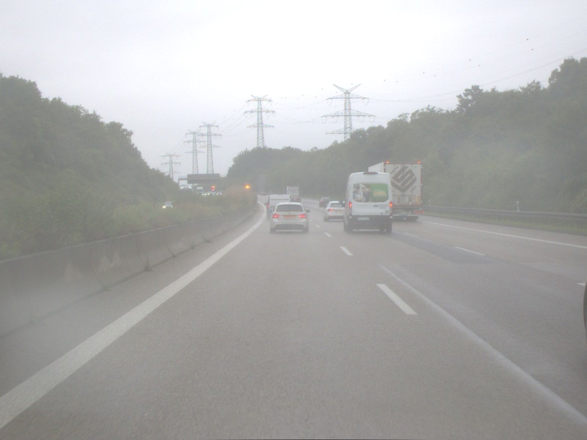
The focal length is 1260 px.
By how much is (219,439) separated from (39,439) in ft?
3.75

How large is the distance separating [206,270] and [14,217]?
9.86 metres

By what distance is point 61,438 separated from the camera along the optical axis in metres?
8.12

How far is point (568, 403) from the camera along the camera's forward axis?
9.38 metres

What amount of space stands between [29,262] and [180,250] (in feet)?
56.5

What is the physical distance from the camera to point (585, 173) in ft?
241

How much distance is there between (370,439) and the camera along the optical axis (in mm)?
8054

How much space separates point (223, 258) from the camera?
32.6 m

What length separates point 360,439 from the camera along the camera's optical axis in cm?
800

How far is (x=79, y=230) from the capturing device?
1841 centimetres

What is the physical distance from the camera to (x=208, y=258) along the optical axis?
31778 millimetres

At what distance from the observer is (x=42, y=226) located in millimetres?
17479

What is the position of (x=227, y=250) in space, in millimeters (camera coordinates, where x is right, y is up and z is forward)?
(-1922, -895, 36737)

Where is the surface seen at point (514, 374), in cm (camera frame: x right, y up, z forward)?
(192, -134, 1093)

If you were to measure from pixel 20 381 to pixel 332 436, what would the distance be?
335 centimetres

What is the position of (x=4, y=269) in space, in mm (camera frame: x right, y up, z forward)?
(-3246, -555, 14161)
